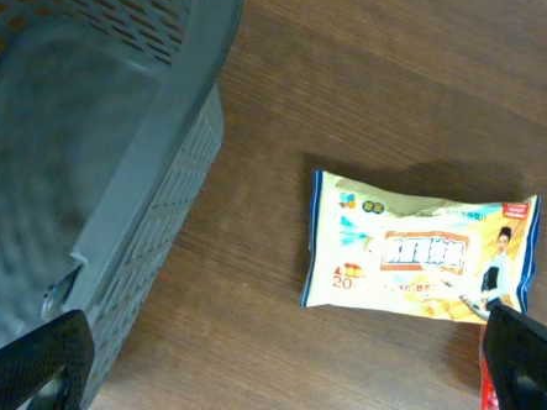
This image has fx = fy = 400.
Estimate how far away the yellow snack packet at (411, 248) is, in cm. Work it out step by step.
Real size ~ 21.8 cm
Edges: (310, 238), (534, 261)
Size in the image = sqrt((534 - 310)**2 + (261 - 238)**2) = 225 px
Depth = focal length * real size / size in the image = 400 * 21.8 / 225 = 38.8 cm
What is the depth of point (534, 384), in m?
0.080
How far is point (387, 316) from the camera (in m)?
0.418
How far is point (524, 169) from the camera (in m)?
0.424
